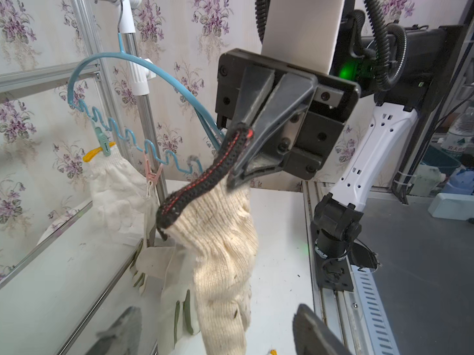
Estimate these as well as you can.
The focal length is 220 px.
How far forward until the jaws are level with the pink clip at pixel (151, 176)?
~325 millimetres.
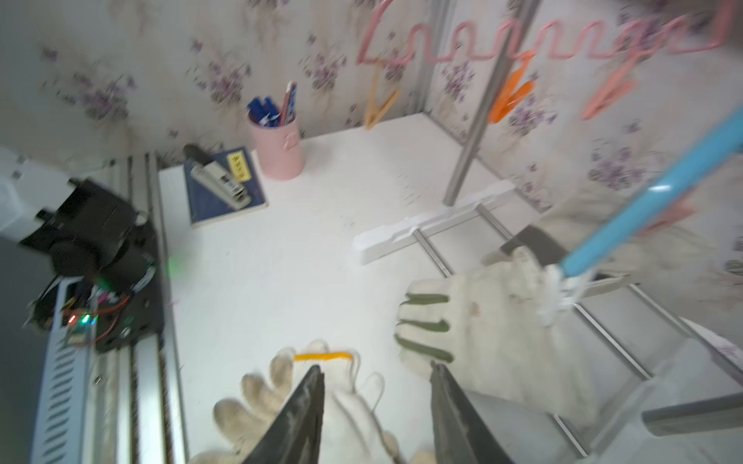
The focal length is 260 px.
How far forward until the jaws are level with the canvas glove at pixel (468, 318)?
~176 millimetres.
